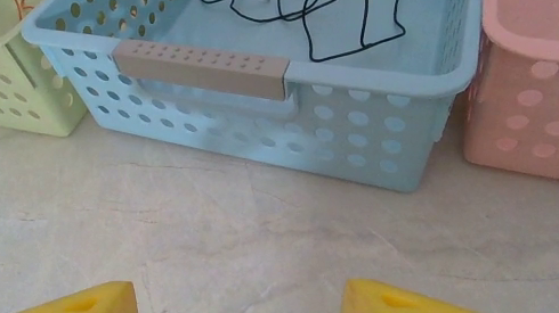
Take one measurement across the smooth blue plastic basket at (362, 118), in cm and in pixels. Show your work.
Physical size ≈ 20.8 cm
Opposite edges: (36, 10), (480, 27)
Apparent size = sqrt((480 - 36)^2 + (27 - 10)^2) = 444 px
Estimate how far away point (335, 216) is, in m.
0.219
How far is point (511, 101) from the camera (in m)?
0.177
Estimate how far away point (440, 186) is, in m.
0.220
